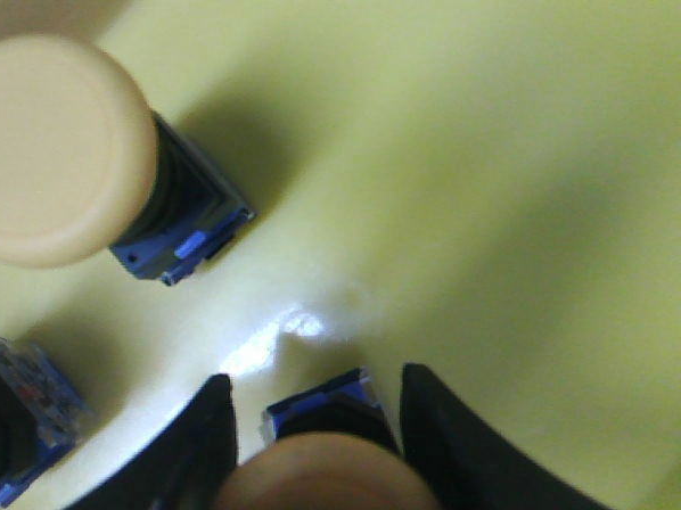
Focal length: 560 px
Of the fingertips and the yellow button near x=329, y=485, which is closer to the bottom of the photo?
The yellow button near x=329, y=485 is nearer the bottom of the photo than the fingertips.

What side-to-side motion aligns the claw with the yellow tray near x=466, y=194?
It comes to 44 mm to the right.

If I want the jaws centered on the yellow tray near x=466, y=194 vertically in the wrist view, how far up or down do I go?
You need 31 mm up.

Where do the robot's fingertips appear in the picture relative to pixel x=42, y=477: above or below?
In the picture, the robot's fingertips are above pixel x=42, y=477.

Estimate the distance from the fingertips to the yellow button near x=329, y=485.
The gap is 38 mm.

